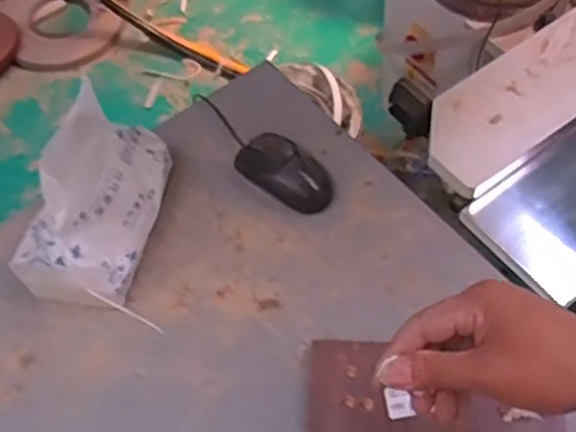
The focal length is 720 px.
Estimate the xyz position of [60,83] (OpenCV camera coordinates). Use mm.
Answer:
(-635, -370, 2085)

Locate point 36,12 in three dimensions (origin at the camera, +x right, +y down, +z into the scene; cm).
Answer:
(-72.4, -58.7, 216.8)

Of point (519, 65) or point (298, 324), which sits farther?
point (519, 65)

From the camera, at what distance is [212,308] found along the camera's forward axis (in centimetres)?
67.2

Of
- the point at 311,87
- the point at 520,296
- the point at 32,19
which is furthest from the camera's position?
the point at 32,19

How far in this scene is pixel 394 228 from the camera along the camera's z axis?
0.698m

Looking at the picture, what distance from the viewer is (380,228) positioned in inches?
27.60

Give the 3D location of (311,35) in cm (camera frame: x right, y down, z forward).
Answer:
(6.8, -51.5, 208.2)

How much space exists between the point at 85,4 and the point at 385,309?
1.818 m

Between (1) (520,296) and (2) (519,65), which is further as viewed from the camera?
(2) (519,65)

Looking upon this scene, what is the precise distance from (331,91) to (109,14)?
0.883 m

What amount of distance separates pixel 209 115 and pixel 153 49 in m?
1.374

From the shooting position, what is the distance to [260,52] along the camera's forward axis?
6.768 ft

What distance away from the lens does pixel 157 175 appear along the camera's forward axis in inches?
28.51

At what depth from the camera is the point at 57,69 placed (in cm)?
210.1

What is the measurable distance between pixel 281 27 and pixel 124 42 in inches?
17.52

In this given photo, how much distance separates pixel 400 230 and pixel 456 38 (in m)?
0.704

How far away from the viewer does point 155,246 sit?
0.716 m

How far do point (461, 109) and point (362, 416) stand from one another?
332 millimetres

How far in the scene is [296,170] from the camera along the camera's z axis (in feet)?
2.337

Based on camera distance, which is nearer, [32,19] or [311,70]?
[311,70]

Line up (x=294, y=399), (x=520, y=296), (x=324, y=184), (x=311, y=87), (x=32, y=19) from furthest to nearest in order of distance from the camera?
(x=32, y=19), (x=311, y=87), (x=324, y=184), (x=294, y=399), (x=520, y=296)

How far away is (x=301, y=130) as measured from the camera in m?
0.772
